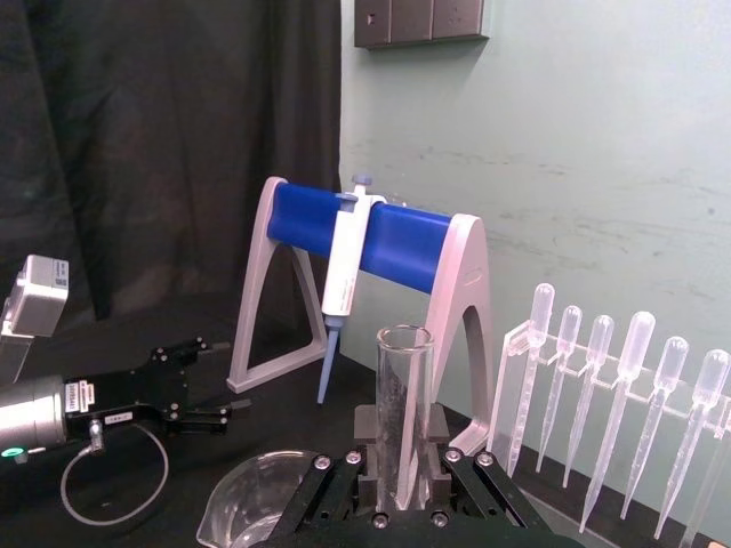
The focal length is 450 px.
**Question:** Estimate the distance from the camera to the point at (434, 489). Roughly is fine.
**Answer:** 5 inches

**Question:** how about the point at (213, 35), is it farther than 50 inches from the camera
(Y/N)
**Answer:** N

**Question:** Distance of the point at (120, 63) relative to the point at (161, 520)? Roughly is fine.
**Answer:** 26 inches

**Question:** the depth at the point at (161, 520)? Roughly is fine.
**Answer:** 16 inches

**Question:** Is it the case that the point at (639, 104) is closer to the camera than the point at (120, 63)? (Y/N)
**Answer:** Y

